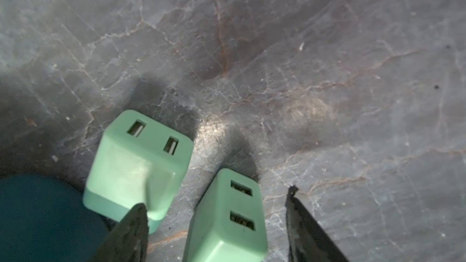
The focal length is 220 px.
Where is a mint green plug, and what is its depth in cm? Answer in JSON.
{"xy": [143, 155], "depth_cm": 9.2}
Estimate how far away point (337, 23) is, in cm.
8.9
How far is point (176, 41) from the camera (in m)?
0.10
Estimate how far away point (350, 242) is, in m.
0.14
